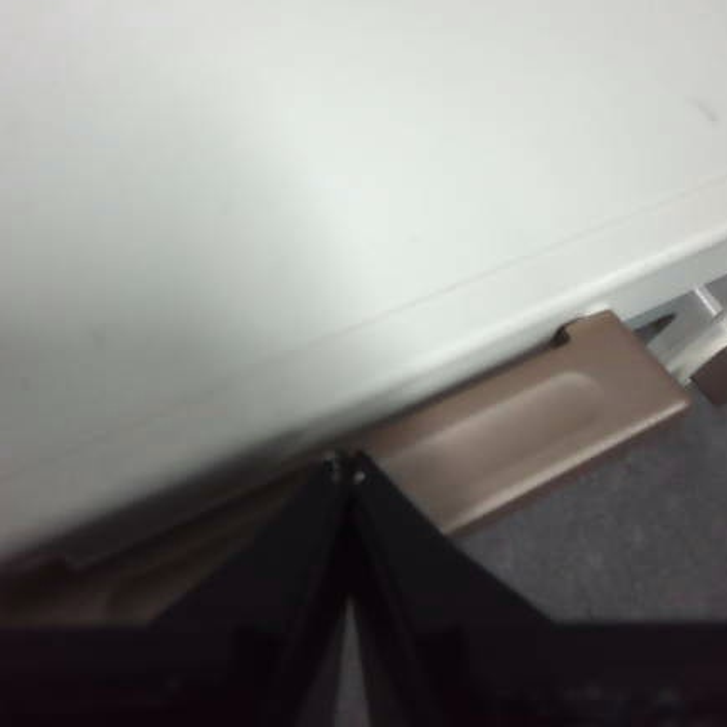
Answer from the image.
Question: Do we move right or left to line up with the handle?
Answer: right

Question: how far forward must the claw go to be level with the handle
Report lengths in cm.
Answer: 3.0 cm

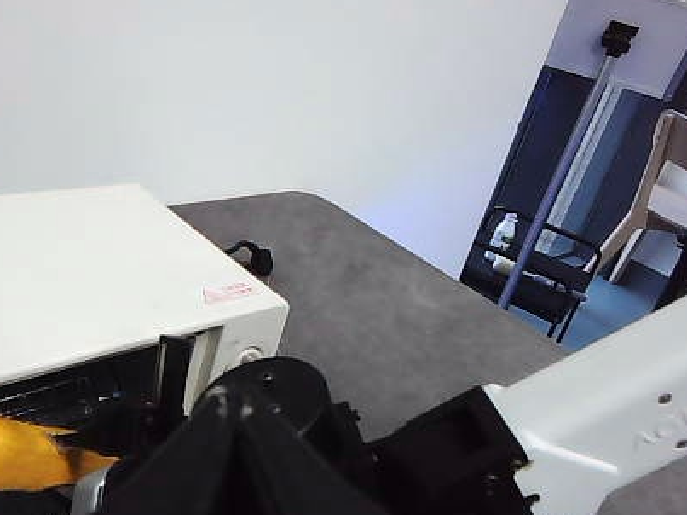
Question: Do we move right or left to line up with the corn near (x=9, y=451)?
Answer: left

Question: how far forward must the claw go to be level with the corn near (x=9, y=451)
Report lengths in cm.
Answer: 24.8 cm

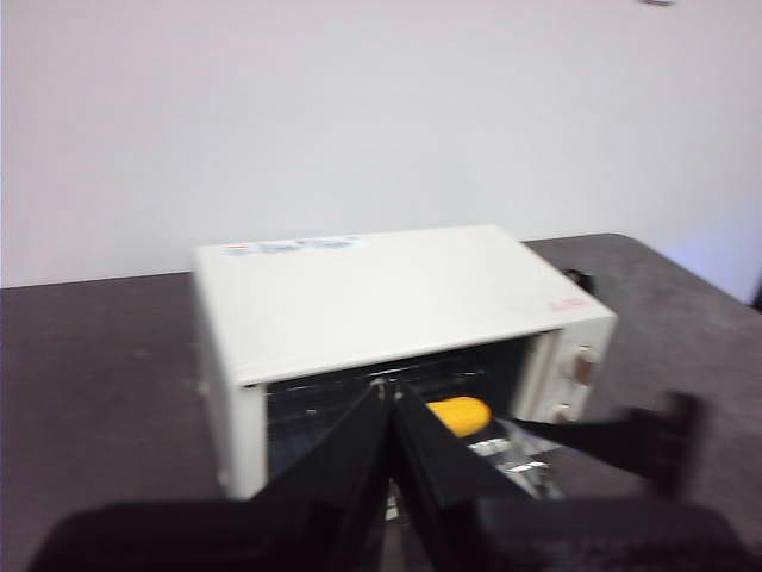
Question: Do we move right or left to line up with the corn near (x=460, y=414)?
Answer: right

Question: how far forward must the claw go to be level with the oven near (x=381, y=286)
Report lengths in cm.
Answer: 37.0 cm

